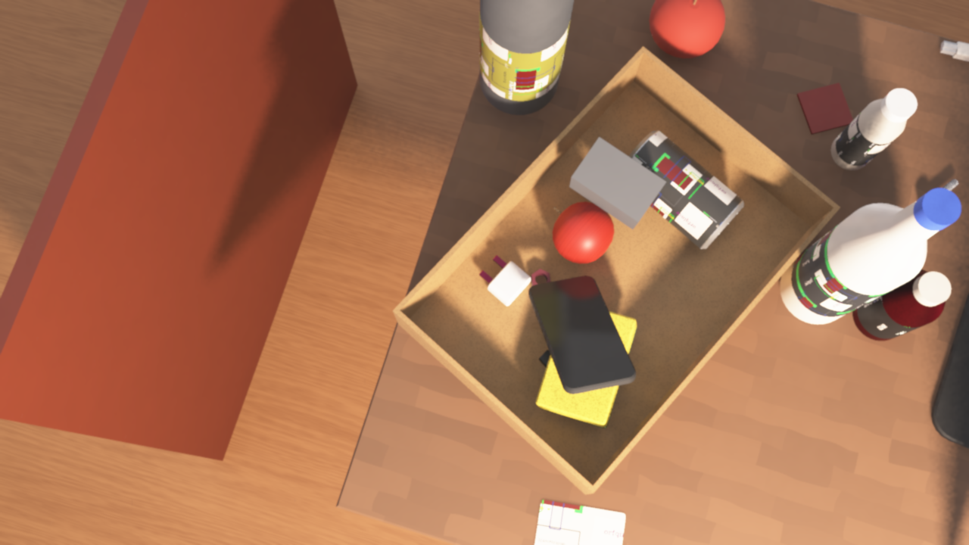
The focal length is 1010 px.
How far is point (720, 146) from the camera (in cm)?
109.8
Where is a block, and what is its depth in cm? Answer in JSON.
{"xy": [616, 183], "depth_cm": 98.5}
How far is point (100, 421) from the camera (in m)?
1.141
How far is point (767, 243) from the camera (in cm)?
108.6
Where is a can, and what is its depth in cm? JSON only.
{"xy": [687, 191], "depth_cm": 103.1}
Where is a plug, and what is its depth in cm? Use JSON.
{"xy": [956, 50], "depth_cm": 113.0}
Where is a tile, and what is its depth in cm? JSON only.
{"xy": [825, 108], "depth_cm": 112.0}
